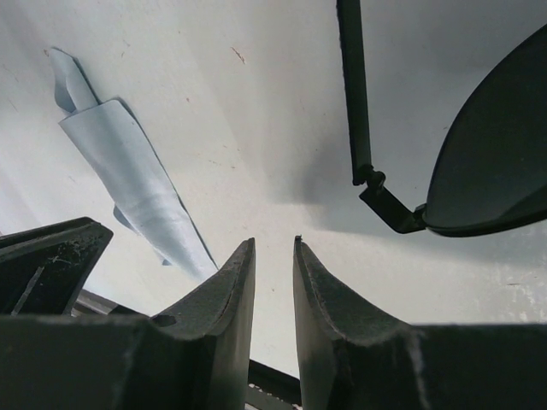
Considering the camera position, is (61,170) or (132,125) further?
(61,170)

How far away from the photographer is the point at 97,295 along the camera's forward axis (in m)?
0.492

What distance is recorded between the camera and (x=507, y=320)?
12.5 cm

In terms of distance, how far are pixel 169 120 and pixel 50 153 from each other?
0.176 metres

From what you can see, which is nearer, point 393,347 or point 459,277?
point 393,347

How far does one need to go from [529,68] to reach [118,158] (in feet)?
0.652

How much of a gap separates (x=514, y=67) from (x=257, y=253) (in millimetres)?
144

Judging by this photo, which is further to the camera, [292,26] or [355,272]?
[355,272]

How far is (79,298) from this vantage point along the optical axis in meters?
0.547

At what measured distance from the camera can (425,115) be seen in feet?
0.337

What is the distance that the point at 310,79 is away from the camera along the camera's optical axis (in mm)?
118

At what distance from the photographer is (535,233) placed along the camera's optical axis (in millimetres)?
103

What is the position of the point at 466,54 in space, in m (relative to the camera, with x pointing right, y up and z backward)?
(0.047, 0.037, -0.088)

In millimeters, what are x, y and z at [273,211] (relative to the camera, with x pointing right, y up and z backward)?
(0, -3, -168)

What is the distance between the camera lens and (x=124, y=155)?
21.2 cm

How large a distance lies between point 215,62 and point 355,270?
3.98 inches

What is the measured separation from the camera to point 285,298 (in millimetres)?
205

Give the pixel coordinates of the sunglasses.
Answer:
(527,145)
